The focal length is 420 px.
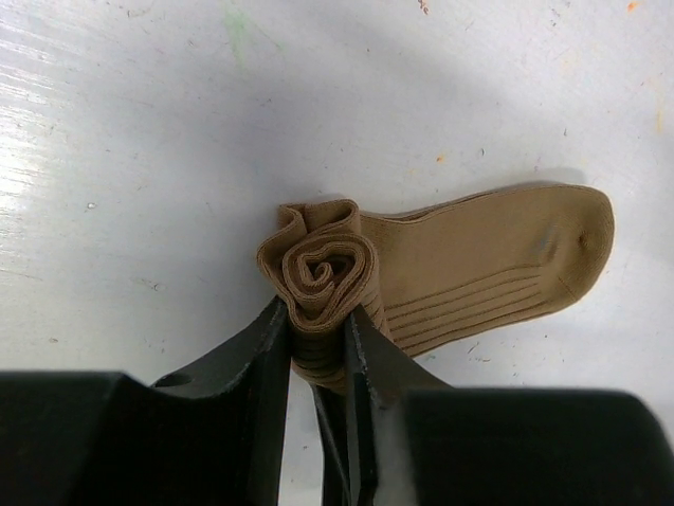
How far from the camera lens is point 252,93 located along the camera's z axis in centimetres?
12.8

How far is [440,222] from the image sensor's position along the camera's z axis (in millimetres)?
177

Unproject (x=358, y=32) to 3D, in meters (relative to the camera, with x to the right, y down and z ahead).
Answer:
(0.007, -0.071, 0.133)

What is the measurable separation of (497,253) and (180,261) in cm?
14.3

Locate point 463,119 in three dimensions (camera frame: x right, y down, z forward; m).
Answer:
(0.051, -0.053, 0.165)

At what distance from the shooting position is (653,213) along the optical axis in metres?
0.25

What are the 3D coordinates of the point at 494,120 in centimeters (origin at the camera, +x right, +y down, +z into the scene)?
(6.5, -5.5, 17.2)

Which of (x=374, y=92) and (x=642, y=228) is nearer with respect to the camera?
(x=374, y=92)

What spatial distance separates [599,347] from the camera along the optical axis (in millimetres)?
300

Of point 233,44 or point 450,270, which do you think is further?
point 450,270

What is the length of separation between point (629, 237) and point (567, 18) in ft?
0.49

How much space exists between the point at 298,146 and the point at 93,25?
65 millimetres

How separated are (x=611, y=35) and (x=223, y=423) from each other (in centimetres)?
21.5

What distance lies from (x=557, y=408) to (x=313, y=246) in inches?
4.56

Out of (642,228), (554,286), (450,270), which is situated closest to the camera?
(450,270)

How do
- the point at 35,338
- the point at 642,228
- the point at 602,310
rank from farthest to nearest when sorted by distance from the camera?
the point at 602,310 > the point at 642,228 > the point at 35,338

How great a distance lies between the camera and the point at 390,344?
0.10 meters

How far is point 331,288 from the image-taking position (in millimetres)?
138

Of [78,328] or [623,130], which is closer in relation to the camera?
[78,328]

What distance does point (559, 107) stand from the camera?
18.4cm

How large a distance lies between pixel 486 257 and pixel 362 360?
0.423 feet

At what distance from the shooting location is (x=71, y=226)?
0.402ft

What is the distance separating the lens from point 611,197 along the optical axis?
0.749 ft
